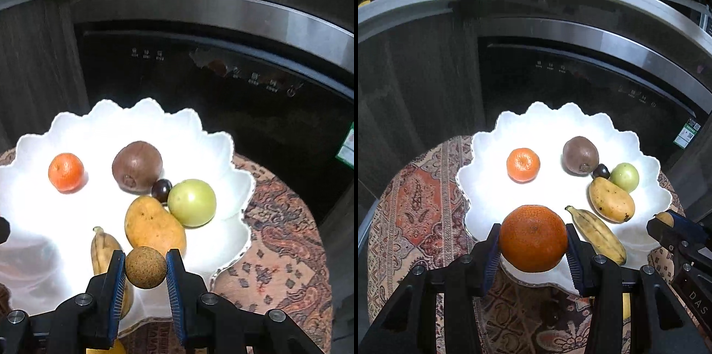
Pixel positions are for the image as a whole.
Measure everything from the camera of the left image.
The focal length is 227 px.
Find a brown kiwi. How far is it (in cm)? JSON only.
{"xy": [137, 165], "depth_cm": 23.8}
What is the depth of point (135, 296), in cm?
18.3
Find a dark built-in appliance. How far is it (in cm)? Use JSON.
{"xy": [233, 90], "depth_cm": 29.4}
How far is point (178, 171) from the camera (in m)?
0.27
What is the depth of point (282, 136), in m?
0.29
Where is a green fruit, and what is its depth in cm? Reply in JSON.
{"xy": [192, 202], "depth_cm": 20.6}
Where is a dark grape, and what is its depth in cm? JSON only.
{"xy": [162, 189], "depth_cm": 24.0}
